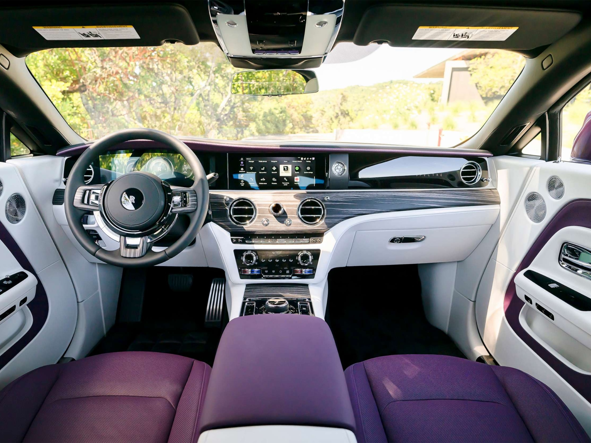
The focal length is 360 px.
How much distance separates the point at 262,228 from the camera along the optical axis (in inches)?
74.8

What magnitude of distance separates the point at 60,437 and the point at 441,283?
87.6 inches

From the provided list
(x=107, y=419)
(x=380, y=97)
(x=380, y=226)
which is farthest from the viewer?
(x=380, y=97)

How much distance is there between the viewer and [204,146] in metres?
1.84

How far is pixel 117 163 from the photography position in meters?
1.91

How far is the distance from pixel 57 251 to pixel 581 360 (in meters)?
2.38

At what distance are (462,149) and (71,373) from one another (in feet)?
7.02

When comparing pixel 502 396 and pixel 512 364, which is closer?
pixel 502 396

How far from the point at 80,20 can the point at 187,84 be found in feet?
6.68

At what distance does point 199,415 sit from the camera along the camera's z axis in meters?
1.04

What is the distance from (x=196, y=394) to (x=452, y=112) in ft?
16.2

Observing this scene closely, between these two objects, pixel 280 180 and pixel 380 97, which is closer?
pixel 280 180

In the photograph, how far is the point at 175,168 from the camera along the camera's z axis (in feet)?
6.17

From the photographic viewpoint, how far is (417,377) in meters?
1.23

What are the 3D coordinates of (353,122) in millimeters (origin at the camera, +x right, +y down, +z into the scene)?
(641, -1115, 4065)

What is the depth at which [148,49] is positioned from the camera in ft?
7.89

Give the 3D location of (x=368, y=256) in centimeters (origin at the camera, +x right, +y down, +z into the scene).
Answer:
(44, 21, 220)

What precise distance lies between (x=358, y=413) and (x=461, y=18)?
1.50m

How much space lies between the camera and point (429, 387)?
118cm

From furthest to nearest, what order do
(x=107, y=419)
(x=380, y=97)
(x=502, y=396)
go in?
(x=380, y=97) > (x=502, y=396) > (x=107, y=419)

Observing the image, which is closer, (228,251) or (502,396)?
(502,396)

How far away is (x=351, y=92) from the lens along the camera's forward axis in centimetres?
425

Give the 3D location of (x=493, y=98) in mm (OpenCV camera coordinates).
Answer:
(1153, -722, 2160)
